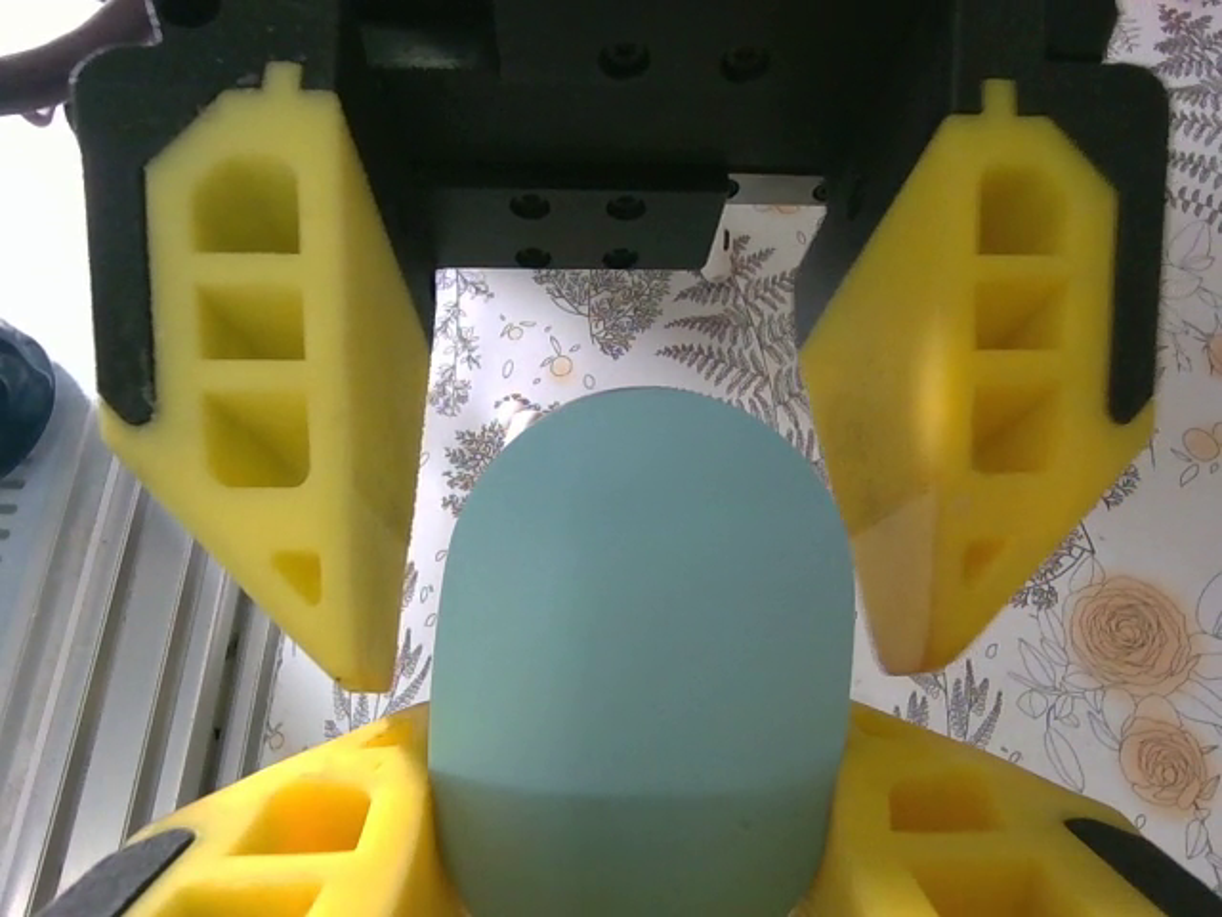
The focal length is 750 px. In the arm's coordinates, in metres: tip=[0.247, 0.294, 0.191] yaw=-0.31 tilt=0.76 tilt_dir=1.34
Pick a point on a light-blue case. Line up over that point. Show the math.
Light-blue case: pixel (640, 633)
Spot straight below the gripper: (626, 742)
Offset right in the picture: about 0.003 m
Offset up in the picture: about 0.010 m
Picture right, in the arm's axes = (cos(yaw), sin(yaw)) = (cos(-0.31), sin(-0.31)) = (0.952, -0.305)
Picture up, in the arm's axes = (-sin(yaw), cos(yaw)) = (0.305, 0.952)
Move = offset right * picture right + offset up * picture up = 0.003 * (0.952, -0.305) + 0.010 * (0.305, 0.952) = (0.006, 0.009) m
Target = tip + move = (0.247, 0.294) + (0.006, 0.009) = (0.253, 0.303) m
Distance to move = sqrt(0.006^2 + 0.009^2) = 0.011 m
Lined up to begin with (within 0.02 m)? 0.011 < 0.02, so yes
